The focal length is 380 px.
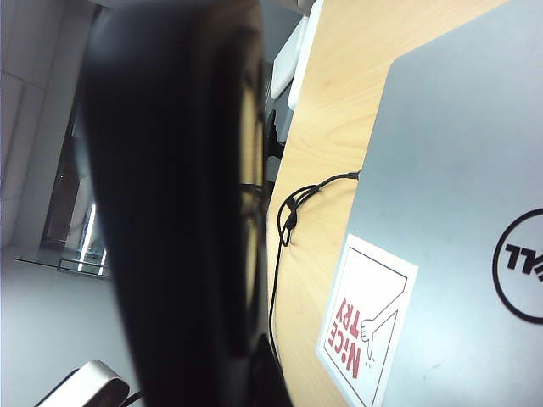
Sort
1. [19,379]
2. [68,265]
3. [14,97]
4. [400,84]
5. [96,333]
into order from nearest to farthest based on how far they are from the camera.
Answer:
1. [400,84]
2. [19,379]
3. [96,333]
4. [14,97]
5. [68,265]

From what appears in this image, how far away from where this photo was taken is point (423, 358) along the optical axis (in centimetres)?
17.7

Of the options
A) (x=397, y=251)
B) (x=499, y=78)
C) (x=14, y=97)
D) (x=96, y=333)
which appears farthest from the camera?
(x=14, y=97)

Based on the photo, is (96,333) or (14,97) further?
(14,97)

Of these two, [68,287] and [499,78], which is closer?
[499,78]

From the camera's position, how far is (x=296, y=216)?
1.617 feet

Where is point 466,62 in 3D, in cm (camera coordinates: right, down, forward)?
(9.7, -7.1, 19.7)

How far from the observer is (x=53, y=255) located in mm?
4549

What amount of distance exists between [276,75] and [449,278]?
12.032ft

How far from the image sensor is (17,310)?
11.326 ft

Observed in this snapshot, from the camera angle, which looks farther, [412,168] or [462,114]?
[412,168]

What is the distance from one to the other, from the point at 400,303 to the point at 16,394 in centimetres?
330.6

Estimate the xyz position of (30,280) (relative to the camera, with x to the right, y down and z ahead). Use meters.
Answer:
(-2.504, 0.797, 3.954)

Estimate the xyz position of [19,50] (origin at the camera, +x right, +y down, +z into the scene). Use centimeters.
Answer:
(-249.9, -148.1, 375.7)

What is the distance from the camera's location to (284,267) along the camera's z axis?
1.623 ft

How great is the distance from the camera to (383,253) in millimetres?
232

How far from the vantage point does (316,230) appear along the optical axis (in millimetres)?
415

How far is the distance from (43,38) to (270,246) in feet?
15.093

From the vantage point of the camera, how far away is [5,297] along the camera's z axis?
3.577m

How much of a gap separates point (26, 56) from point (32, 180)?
4.543ft

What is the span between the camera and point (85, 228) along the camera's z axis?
15.352 ft

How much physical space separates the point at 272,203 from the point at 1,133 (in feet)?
13.919

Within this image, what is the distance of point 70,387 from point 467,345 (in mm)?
192
